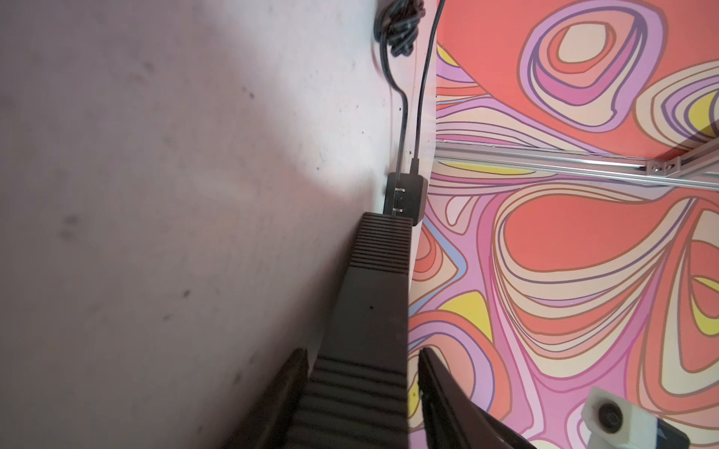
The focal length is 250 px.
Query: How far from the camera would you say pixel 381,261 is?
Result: The camera is 0.102 metres from pixel 381,261.
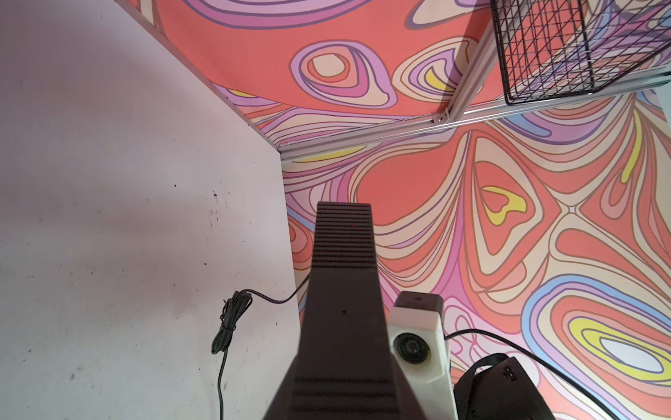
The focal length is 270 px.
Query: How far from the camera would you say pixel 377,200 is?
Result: The camera is 0.717 metres from pixel 377,200.
